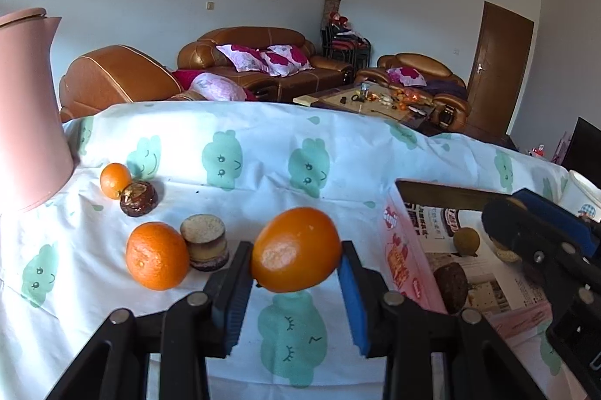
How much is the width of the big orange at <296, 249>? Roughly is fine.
Just about 4 cm.

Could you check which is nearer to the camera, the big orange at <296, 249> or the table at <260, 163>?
The big orange is nearer.

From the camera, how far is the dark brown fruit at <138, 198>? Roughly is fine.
Around 21 cm.

